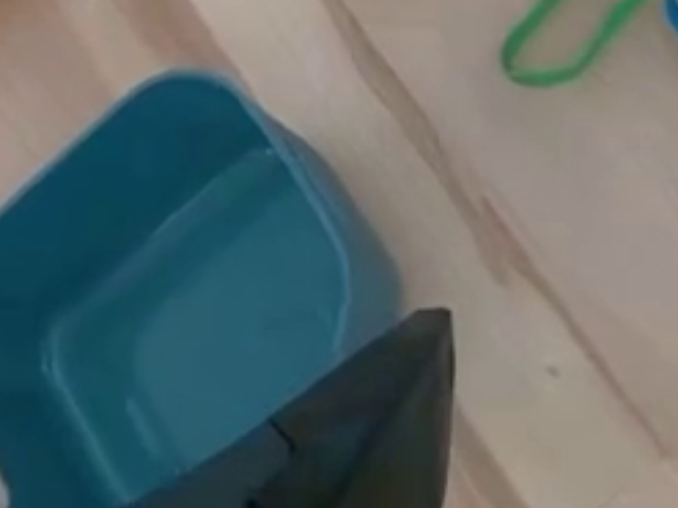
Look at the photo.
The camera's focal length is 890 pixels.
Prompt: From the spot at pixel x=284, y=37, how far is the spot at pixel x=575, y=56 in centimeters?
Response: Approximately 11.0 centimetres

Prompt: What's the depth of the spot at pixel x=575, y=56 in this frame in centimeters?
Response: Approximately 28.1 centimetres

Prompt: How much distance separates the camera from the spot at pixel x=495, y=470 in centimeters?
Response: Approximately 28.4 centimetres

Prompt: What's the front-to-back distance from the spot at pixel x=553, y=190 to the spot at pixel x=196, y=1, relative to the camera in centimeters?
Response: Approximately 6.8 centimetres

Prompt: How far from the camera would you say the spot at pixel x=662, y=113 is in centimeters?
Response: Approximately 26.7 centimetres

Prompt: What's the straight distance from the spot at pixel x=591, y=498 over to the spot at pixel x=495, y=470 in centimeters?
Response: Approximately 3.2 centimetres

